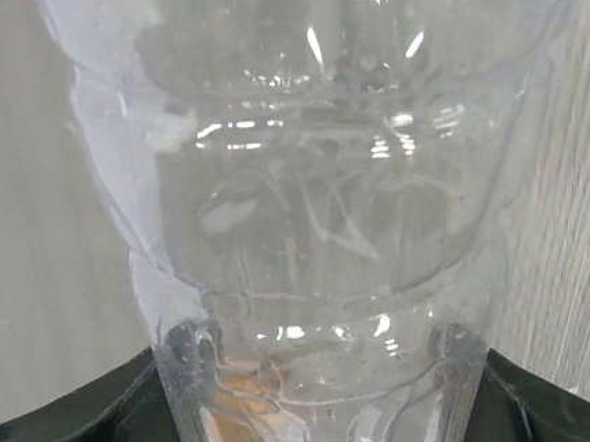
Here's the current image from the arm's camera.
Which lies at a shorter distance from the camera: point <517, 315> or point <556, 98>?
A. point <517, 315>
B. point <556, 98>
B
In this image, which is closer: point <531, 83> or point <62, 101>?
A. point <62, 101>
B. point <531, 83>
B
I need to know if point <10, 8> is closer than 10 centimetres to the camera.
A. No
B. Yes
A
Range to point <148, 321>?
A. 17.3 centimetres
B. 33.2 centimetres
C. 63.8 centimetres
B
